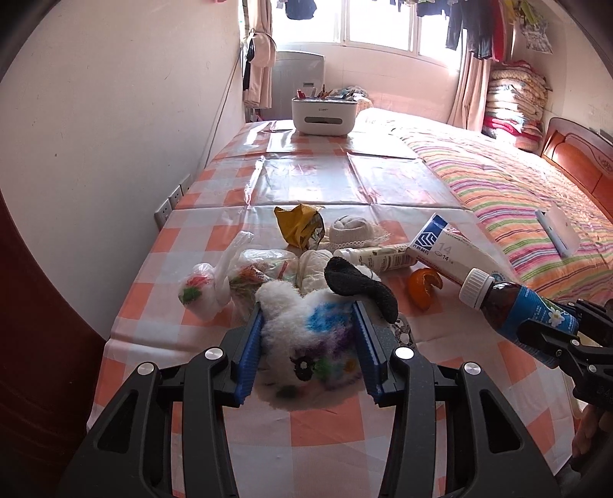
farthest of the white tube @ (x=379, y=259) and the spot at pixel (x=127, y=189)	The spot at pixel (x=127, y=189).
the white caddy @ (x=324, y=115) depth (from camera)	61.8 centimeters.
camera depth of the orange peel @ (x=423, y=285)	21.5 centimeters.
